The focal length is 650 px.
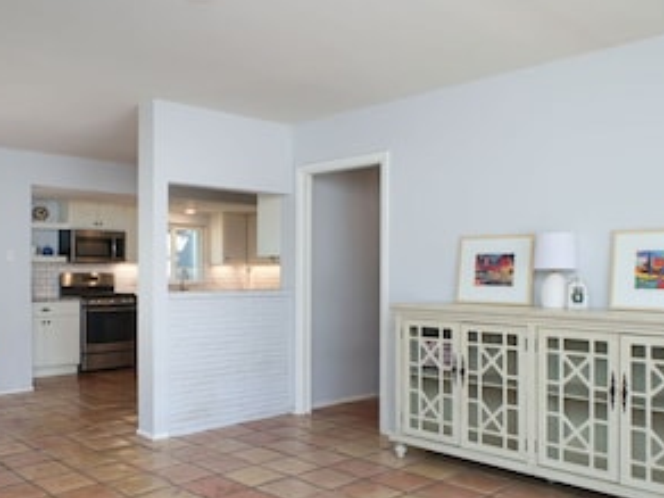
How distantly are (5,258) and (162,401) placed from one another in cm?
264

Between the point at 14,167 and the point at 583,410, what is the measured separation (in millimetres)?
5244

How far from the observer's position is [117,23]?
3.05 meters

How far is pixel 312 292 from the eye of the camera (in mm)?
5429

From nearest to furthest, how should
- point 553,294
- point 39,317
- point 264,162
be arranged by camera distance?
point 553,294
point 264,162
point 39,317

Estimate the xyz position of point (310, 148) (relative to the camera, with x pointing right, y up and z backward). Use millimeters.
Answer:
(-211, 797, -5291)

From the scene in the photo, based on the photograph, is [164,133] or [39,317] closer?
[164,133]

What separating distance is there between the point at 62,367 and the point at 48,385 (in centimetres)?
61

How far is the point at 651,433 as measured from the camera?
3321 mm

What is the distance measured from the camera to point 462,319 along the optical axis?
12.9 ft

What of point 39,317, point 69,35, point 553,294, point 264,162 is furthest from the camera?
point 39,317

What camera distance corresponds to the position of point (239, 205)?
24.8ft

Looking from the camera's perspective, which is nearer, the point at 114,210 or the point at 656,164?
the point at 656,164

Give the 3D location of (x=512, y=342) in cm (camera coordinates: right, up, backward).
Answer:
(96, -52, -377)

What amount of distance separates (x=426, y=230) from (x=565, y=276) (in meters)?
0.98

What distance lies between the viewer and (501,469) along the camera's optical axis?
4.02 m

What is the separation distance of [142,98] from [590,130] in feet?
9.14

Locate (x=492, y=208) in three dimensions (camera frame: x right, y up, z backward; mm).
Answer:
(961, 246, -4296)

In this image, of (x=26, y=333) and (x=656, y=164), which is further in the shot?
(x=26, y=333)

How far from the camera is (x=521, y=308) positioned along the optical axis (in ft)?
12.9

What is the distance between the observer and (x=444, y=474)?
391 cm

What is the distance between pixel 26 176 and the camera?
19.8 feet

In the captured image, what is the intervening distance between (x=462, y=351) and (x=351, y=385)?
2.17m
